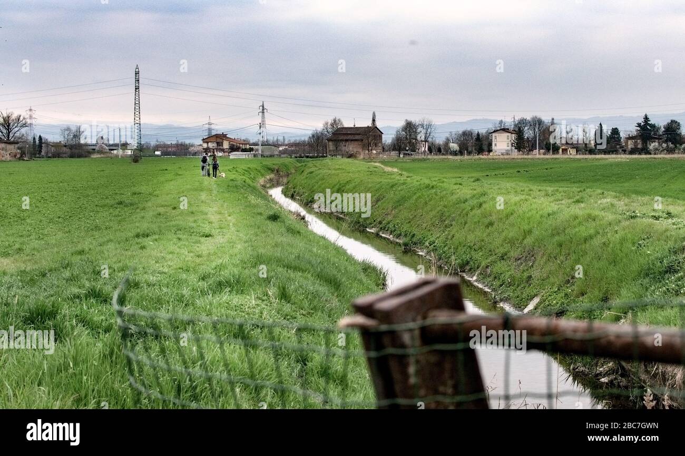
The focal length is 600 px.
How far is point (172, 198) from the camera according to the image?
30.2 m

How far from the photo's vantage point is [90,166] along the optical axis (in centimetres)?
7538

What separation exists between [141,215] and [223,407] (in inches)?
813

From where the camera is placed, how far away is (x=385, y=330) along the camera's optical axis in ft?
8.14

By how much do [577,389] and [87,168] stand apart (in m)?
68.4

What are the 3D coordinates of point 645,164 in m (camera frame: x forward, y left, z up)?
(56.31, -28.41, 5.95)

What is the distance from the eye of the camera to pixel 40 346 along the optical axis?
22.5 ft

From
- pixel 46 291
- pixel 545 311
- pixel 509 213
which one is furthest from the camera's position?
pixel 509 213

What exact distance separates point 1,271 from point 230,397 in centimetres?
1058

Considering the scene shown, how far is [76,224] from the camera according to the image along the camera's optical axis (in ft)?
80.6

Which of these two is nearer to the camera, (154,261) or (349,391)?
(349,391)

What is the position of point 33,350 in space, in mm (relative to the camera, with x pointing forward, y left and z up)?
(6559, 3372, -1343)

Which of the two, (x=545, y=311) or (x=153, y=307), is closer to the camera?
(x=153, y=307)

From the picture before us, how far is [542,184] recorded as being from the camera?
40344mm

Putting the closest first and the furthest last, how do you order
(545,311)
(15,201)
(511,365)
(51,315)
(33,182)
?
(51,315)
(511,365)
(545,311)
(15,201)
(33,182)

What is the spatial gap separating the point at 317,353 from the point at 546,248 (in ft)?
41.9

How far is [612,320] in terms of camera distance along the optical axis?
12633mm

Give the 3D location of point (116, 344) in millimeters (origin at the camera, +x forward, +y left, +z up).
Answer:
(6750, 2542, -1305)

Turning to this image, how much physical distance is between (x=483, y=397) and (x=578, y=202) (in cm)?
2259

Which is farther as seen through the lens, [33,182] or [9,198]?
[33,182]

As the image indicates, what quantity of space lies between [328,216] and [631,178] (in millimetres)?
20973

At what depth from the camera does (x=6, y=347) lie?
21.9 ft

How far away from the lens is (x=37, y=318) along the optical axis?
26.5 feet
